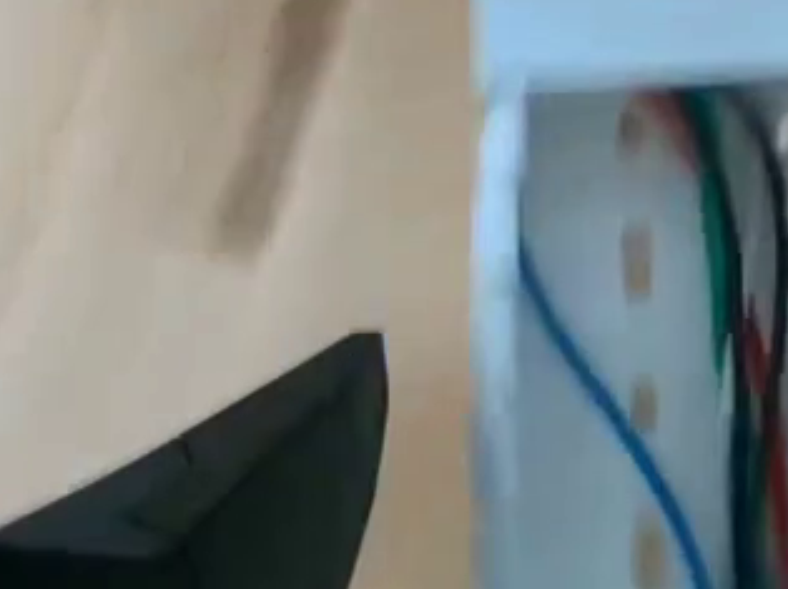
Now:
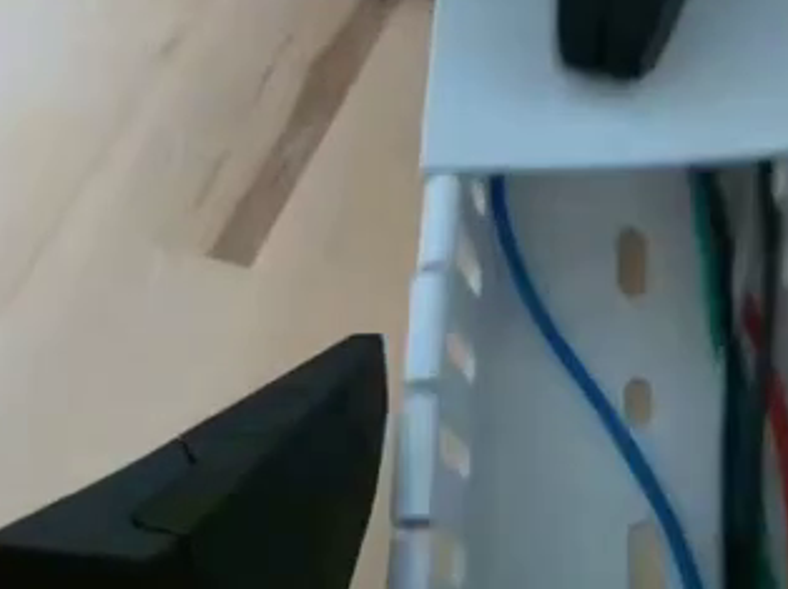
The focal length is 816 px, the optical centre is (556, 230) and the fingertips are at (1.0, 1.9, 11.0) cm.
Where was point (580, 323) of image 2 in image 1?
[587, 325]
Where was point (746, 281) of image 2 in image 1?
[754, 279]
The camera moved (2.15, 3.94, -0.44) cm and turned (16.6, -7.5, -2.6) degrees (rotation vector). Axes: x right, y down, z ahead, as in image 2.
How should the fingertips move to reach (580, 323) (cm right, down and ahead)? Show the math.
Same point in image 1: (587, 325)
Lens distortion: small
With the camera's turn undone = (587, 325) rotated by (-16.6, 7.5, 2.6) degrees = (692, 588)
Parallax in y = 588 - 323 = 265 px
Pixels from centre = 588 - 230 = 358 px
Depth = (focal length * move down - pixels from centre * move ahead) / parallax = (816 * 3.94 - 358 * (-0.44)) / 265 = (3215.04 - (-157.52)) / 265 = 3372.56 / 265 = 12.7 cm
Right of the camera = (x - centre x) * depth / focal length = (580 - 556) * 12.7 / 816 = 0.4 cm
Down from the camera = (y - centre y) * depth / focal length = (323 - 230) * 12.7 / 816 = 1.4 cm
From the fingertips = (right, down, depth) - fingertips = (0.4, 1.4, 12.7) - (1.0, 1.9, 11.0) = (-0.6, -0.5, 1.7) cm
Is that point where the fingertips would close? no
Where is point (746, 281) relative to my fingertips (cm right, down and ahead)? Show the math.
Same point in image 1: (754, 279)
Lens distortion: small
With the camera's turn undone = (754, 279) rotated by (-16.6, 7.5, 2.6) degrees = (881, 549)
Parallax in y = 549 - 281 = 268 px
Pixels from centre = 549 - 230 = 319 px
Depth = (focal length * move down - pixels from centre * move ahead) / parallax = (816 * 3.94 - 319 * (-0.44)) / 268 = (3215.04 - (-140.36)) / 268 = 3355.4 / 268 = 12.5 cm
Right of the camera = (x - centre x) * depth / focal length = (746 - 556) * 12.5 / 816 = 2.9 cm
Down from the camera = (y - centre y) * depth / focal length = (281 - 230) * 12.5 / 816 = 0.8 cm
From the fingertips = (right, down, depth) - fingertips = (2.9, 0.8, 12.5) - (1.0, 1.9, 11.0) = (1.9, -1.1, 1.5) cm
Is that point where the fingertips would close? no
